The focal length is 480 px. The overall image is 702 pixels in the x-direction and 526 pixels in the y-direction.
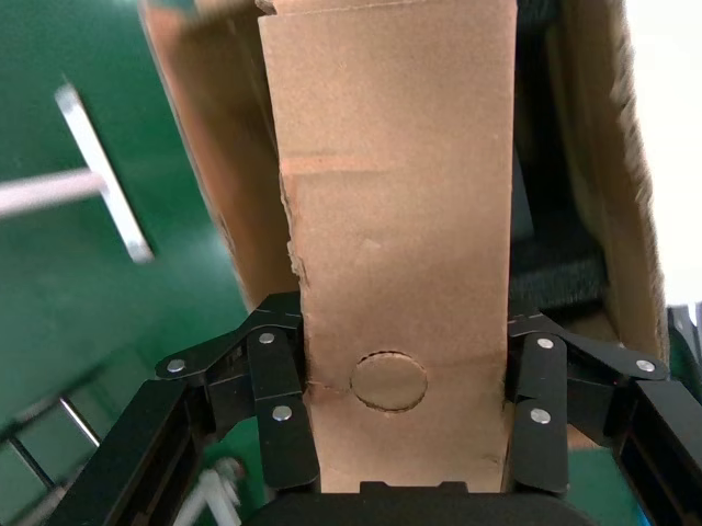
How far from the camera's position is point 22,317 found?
166.6cm

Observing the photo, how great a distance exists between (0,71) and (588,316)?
1.596 metres

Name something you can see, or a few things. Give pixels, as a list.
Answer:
- small box [398, 219]

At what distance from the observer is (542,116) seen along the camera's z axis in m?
0.505

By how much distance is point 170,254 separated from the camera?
142.5 centimetres

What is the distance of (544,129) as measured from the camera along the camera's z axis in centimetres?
51.3

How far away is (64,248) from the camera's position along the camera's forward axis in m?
1.500

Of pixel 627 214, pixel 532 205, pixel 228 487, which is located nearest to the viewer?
pixel 627 214

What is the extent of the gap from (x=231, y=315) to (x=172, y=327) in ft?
0.744

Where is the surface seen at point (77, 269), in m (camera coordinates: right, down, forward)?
(-0.880, 0.020, 1.523)

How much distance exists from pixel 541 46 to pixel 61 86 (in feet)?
4.313

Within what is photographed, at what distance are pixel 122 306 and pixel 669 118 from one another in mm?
1538

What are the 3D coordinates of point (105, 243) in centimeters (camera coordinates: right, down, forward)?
(-75.4, -5.9, 145.9)

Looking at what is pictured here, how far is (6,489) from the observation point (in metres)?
1.948

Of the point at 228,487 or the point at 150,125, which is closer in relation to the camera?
the point at 150,125

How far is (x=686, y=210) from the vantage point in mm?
482

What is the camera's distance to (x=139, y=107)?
1261mm

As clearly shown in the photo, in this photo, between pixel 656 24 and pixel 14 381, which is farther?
pixel 14 381
